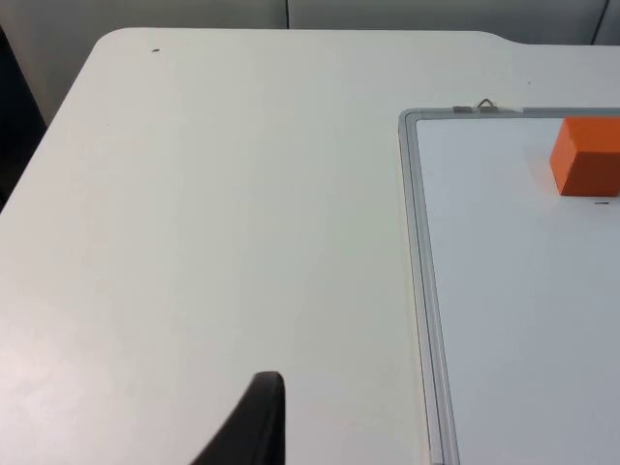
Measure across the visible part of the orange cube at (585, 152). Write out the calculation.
True size: about 6.9 cm
Edges: (585, 116), (585, 196)
Apparent size = 196 - 116 = 80 px
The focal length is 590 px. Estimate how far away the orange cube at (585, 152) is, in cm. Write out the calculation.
Depth = focal length * true size / apparent size = 590 * 6.9 / 80 = 50.9 cm
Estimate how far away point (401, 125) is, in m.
0.612
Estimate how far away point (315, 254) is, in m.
0.502
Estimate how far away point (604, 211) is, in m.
0.518
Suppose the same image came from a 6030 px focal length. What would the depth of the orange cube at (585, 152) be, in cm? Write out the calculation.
Depth = focal length * true size / apparent size = 6030 * 6.9 / 80 = 520.1 cm
